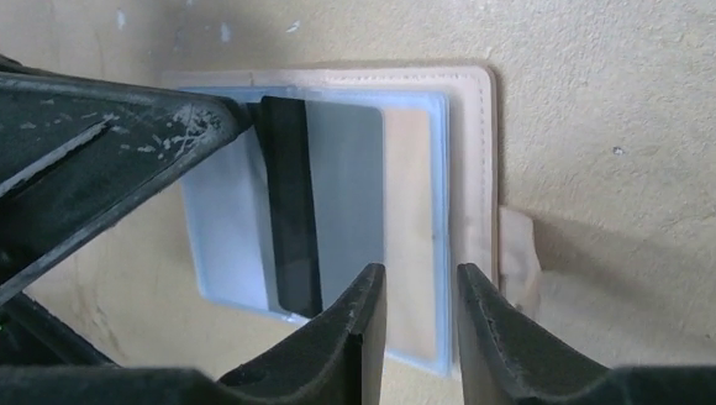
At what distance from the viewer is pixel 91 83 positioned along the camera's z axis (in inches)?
6.48

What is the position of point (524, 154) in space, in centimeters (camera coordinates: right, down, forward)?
(4.7, -1.3, 14.8)

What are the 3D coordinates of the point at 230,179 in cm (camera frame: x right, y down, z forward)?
(-5.1, -0.9, 22.8)

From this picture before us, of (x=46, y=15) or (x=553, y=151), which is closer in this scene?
(x=553, y=151)

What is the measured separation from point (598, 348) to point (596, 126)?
0.065 meters

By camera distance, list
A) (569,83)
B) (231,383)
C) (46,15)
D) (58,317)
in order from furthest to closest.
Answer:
(58,317) → (46,15) → (569,83) → (231,383)

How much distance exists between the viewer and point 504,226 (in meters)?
0.156

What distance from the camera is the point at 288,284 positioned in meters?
0.222

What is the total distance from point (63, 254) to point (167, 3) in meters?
0.117

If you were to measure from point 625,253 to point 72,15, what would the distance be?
276 mm

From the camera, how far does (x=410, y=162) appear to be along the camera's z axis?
16.9 cm

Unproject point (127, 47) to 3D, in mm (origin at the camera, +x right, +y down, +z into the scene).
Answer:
(-103, -70, 259)

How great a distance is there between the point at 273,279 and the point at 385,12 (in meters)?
0.119

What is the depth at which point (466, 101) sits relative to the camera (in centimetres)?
15.4

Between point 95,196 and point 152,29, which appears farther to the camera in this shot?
point 152,29

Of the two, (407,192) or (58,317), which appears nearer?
(407,192)

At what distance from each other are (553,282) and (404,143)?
0.062m

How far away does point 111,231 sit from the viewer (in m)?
0.323

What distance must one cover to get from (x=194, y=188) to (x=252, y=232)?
0.038 m

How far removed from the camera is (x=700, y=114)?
0.117 metres

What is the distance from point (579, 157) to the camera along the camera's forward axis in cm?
13.8

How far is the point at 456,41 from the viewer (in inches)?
6.00

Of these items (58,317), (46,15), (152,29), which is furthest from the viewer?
(58,317)
